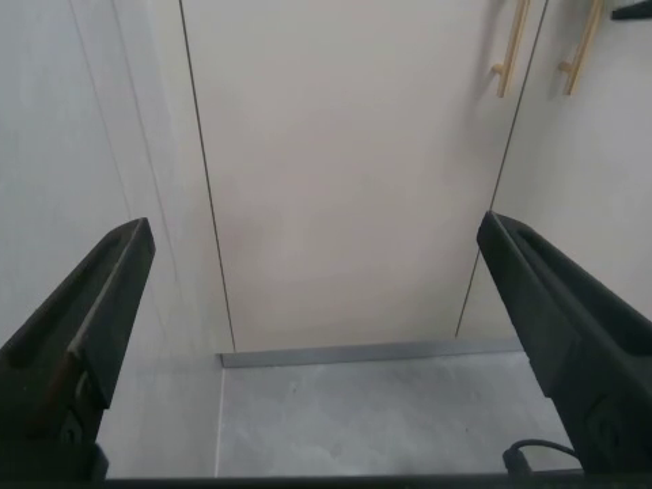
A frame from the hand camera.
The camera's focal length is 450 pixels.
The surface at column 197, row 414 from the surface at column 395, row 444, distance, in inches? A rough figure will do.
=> About 14 in apart.
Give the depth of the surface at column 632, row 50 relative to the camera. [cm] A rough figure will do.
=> It's about 51 cm away.
